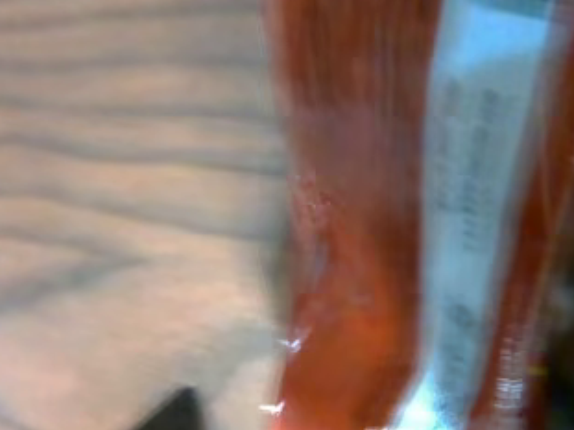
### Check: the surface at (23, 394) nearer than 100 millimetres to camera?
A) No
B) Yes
A

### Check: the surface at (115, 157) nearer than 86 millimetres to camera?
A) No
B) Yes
A

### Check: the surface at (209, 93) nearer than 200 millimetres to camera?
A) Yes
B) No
A

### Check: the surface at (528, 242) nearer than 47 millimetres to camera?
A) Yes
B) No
B

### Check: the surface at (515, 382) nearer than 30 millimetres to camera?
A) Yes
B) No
B

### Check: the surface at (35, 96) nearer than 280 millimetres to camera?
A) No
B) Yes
B

